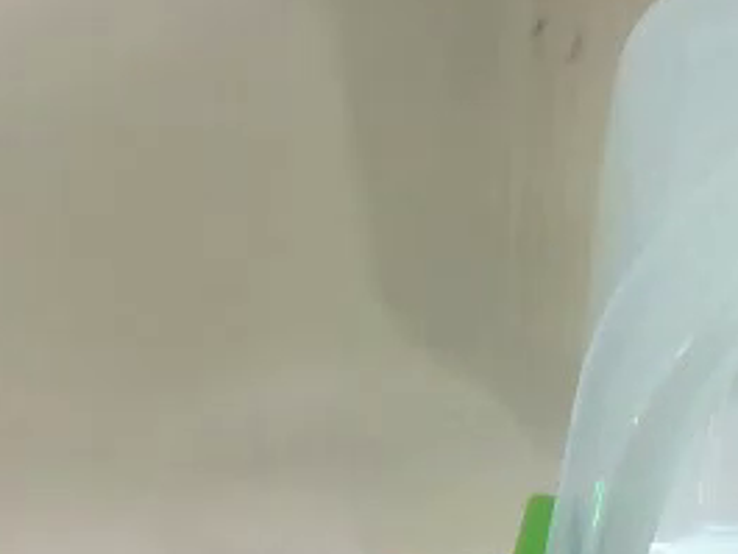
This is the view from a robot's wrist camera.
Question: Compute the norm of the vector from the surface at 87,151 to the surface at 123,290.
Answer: 35 mm

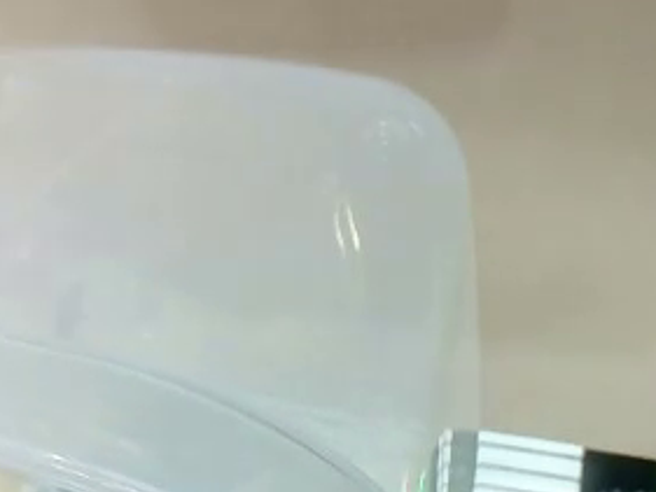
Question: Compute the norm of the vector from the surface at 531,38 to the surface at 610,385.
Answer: 172 mm

